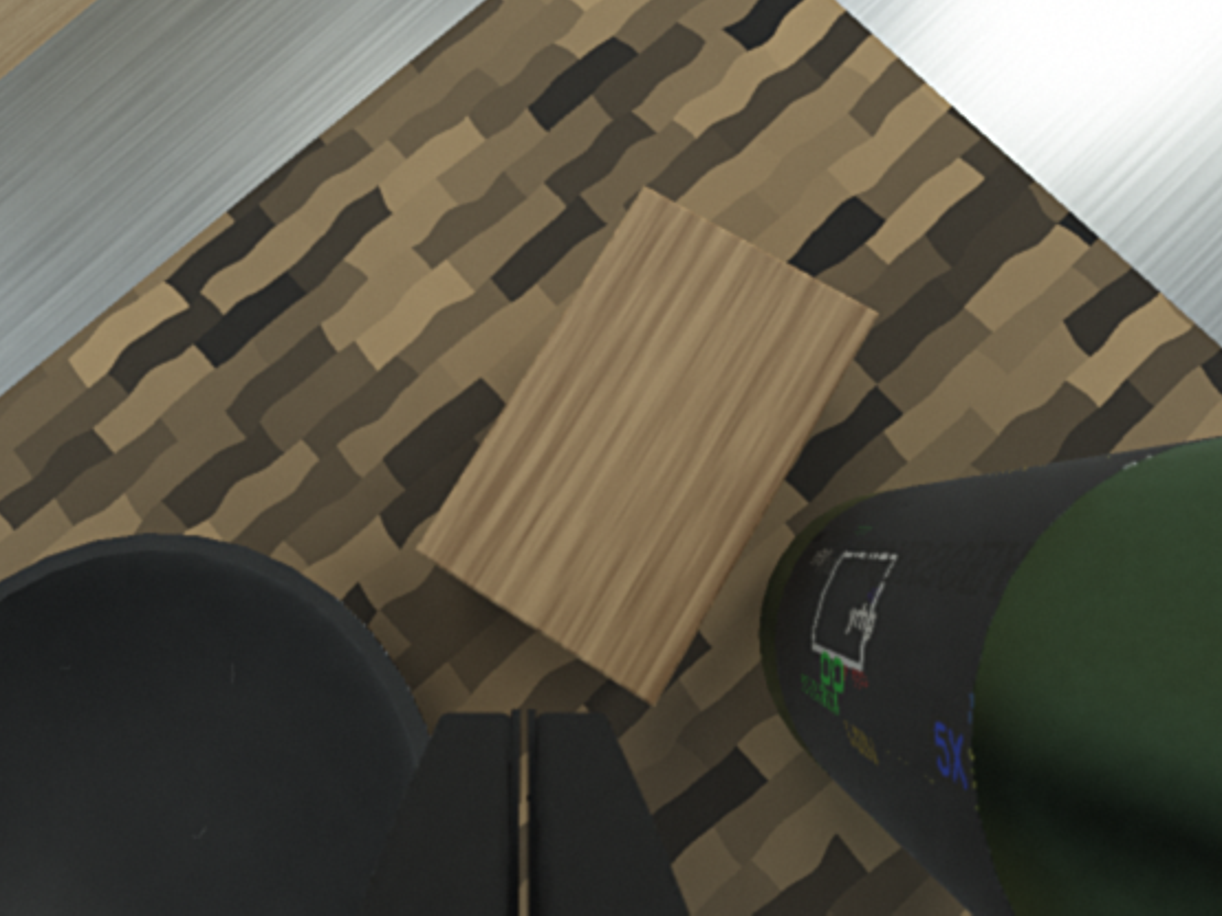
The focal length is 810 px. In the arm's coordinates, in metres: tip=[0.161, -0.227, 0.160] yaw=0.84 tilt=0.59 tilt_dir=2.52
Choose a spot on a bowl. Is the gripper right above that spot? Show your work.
Bowl: at (133, 747)
Going straight down, the gripper lands at: (556, 639)
Error right in the picture: about -0.086 m
Error up in the picture: about -0.021 m
Picture right, in the arm's axes = (cos(yaw), sin(yaw)) = (cos(0.84), sin(0.84)) = (0.667, 0.745)
Picture up, in the arm's axes = (-sin(yaw), cos(yaw)) = (-0.745, 0.667)
Move = error right * picture right + error up * picture up = -0.086 * (0.667, 0.745) + (-0.021) * (-0.745, 0.667) = (-0.042, -0.078) m
Goal = tip + move = (0.161, -0.227) + (-0.042, -0.078) = (0.119, -0.305) m
Length of the move = sqrt((-0.042)^2 + (-0.078)^2) = 0.089 m
Lined up (within 0.02 m)? 0.089 >= 0.02, so no
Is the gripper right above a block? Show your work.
Block: at (648, 441)
Going straight down, the gripper lands at: (556, 639)
Error right in the picture: about 0.017 m
Error up in the picture: about 0.037 m
Picture right, in the arm's axes = (cos(yaw), sin(yaw)) = (cos(0.84), sin(0.84)) = (0.667, 0.745)
Picture up, in the arm's axes = (-sin(yaw), cos(yaw)) = (-0.745, 0.667)
Move = error right * picture right + error up * picture up = 0.017 * (0.667, 0.745) + 0.037 * (-0.745, 0.667) = (-0.016, 0.037) m
Goal = tip + move = (0.161, -0.227) + (-0.016, 0.037) = (0.145, -0.190) m
Length of the move = sqrt((-0.016)^2 + 0.037^2) = 0.040 m
Lined up (within 0.02 m)? 0.040 >= 0.02, so no
